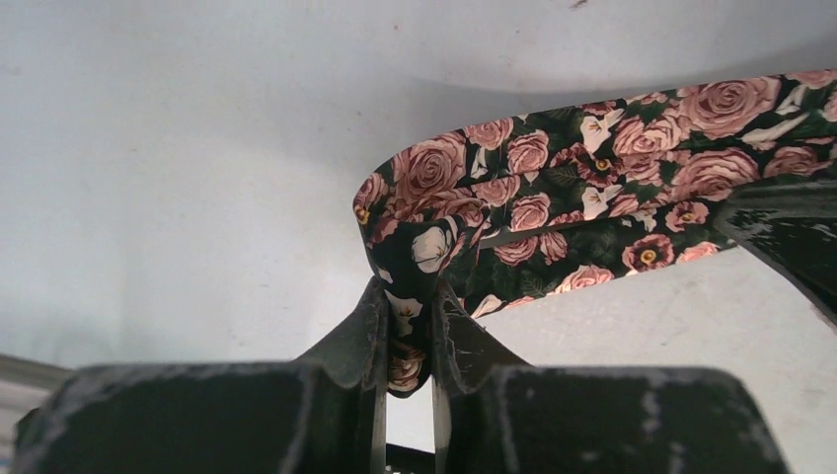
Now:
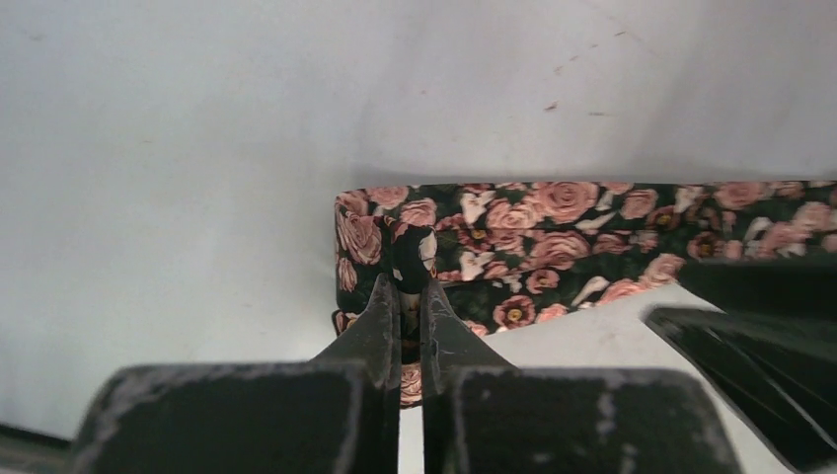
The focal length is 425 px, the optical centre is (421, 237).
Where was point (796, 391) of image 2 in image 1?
moved
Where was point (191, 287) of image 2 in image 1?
[214, 275]
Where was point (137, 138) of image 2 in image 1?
[126, 149]
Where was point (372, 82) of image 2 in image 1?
[331, 32]
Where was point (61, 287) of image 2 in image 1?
[118, 284]
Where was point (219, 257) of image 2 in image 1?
[229, 246]
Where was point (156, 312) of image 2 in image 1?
[193, 297]
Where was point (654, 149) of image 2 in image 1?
[766, 23]
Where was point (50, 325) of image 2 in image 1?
[122, 313]
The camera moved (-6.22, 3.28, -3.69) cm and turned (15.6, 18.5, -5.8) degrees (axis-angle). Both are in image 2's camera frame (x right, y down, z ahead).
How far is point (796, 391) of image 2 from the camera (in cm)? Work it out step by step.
Match in image 1: it moved, so can't triangulate
Depth ≈ 16.3 cm
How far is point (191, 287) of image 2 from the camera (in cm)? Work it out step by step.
Match in image 1: (214, 275)
Lens distortion: small
Corrected for the turn = (214, 275) rotated by (-15.6, -18.5, 5.8) degrees = (-32, 389)
Parallax in x = -32 - 191 = -223 px
Pixels from centre = -32 - 421 = -453 px
Depth = (focal length · move right - pixels from centre · move ahead) / parallax = (425 · (-6.22) - (-453) · (-3.69)) / (-223) = (-2643.5 - 1671.57) / (-223) = -4315.07 / (-223) = 19.4 cm
